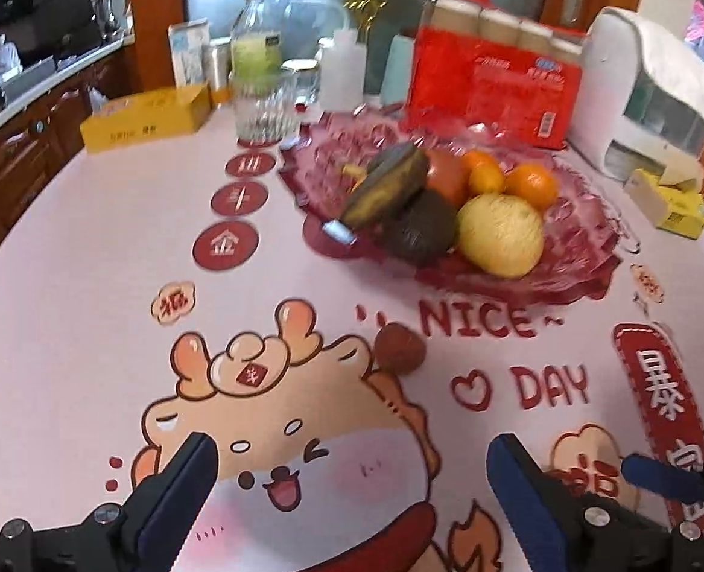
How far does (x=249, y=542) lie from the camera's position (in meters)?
0.149

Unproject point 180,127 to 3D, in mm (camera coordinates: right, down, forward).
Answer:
(-228, -223, 434)

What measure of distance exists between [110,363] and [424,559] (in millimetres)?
231

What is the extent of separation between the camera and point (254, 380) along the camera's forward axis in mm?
214

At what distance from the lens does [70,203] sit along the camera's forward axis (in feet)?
1.110

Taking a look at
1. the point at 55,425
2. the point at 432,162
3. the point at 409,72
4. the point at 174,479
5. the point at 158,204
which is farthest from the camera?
the point at 409,72

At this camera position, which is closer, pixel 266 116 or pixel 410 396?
pixel 410 396

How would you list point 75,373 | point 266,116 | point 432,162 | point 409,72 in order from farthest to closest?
point 409,72 → point 266,116 → point 432,162 → point 75,373

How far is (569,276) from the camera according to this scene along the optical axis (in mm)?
225

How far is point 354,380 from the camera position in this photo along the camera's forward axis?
0.220 m

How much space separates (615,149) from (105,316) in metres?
0.688

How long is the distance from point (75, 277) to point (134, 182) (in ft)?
0.493

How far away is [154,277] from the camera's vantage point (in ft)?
0.870

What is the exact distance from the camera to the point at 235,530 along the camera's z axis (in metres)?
0.153

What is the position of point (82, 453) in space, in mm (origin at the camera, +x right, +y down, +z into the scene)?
(-167, 96, 166)

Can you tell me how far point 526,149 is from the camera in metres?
0.342

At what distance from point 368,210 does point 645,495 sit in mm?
274

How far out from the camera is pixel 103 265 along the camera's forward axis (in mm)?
273

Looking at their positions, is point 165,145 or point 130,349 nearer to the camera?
point 130,349

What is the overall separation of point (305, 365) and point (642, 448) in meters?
0.258

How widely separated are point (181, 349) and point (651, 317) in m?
0.425

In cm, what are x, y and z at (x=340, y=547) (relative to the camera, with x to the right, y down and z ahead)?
(-0.6, 13.0, 15.2)

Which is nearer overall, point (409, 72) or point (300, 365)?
point (300, 365)
